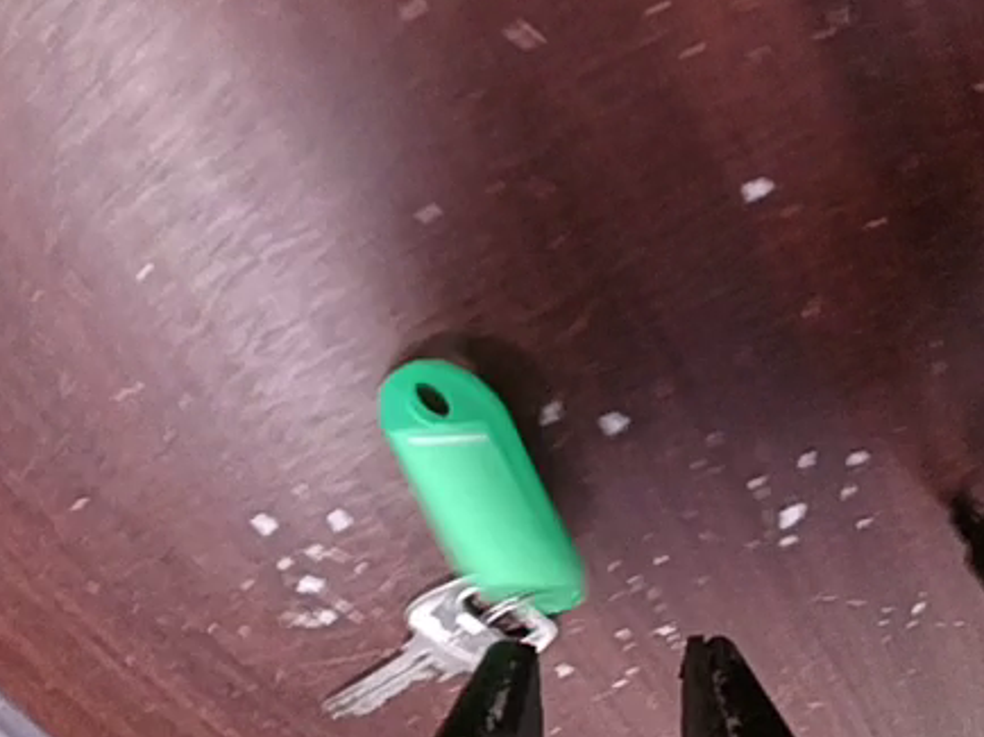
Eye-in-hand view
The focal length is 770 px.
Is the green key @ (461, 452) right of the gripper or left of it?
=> Left
